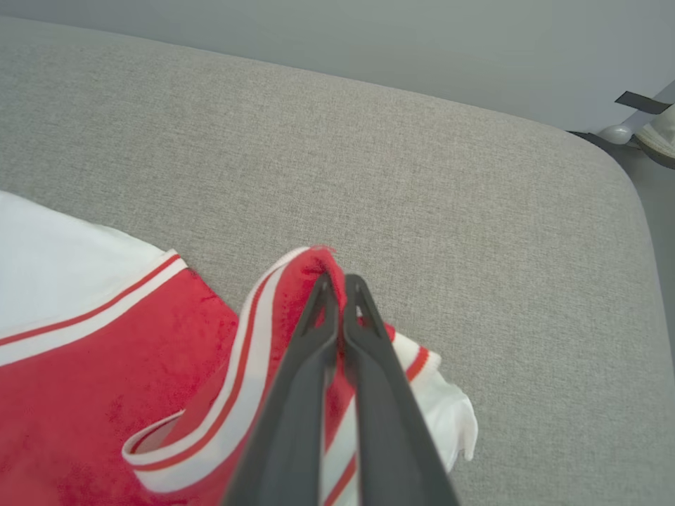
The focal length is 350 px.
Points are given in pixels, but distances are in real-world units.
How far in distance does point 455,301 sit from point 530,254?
7.6cm

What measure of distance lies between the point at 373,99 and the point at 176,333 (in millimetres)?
242

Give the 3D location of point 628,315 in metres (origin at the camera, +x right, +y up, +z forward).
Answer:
(0.218, -0.047, 0.258)

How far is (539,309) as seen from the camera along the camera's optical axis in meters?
0.244

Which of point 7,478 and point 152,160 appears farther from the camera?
point 152,160

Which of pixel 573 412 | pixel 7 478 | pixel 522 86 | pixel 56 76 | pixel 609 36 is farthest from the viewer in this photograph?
pixel 522 86

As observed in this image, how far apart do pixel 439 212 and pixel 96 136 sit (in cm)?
25.5

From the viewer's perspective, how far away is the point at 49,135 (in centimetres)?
23.2

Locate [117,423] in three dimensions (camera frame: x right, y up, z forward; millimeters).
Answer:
(-113, -88, 171)

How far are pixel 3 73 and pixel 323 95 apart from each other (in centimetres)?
25.5

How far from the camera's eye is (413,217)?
25.2 cm

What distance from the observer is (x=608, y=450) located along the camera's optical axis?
0.216 m

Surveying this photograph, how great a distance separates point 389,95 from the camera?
1.005 feet

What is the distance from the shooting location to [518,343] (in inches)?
9.11

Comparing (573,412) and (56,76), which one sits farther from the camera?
(56,76)

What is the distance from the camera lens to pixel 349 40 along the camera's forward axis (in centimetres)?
45.1

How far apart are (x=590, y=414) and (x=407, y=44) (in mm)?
440

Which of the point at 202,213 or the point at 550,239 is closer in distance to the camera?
the point at 202,213

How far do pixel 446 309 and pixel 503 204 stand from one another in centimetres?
10.2

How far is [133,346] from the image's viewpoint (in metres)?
0.187

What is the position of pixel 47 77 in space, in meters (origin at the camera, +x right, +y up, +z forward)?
(-0.228, 0.138, 0.253)

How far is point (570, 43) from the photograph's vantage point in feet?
1.308

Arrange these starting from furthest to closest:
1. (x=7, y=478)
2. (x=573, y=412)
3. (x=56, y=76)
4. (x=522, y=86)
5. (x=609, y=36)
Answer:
(x=522, y=86) → (x=609, y=36) → (x=56, y=76) → (x=573, y=412) → (x=7, y=478)
